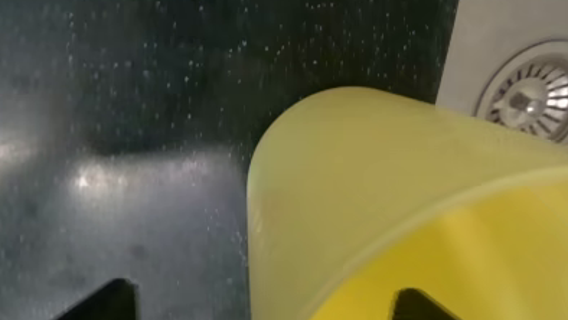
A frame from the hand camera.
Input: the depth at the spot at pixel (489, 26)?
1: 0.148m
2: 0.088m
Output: 1: 0.148m
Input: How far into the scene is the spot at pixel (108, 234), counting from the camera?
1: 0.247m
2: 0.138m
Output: 2: 0.138m
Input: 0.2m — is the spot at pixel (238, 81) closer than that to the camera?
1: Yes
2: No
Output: 1: Yes
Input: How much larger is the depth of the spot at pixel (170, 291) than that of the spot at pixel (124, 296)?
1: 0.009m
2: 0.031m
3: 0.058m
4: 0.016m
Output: 3: 0.058m
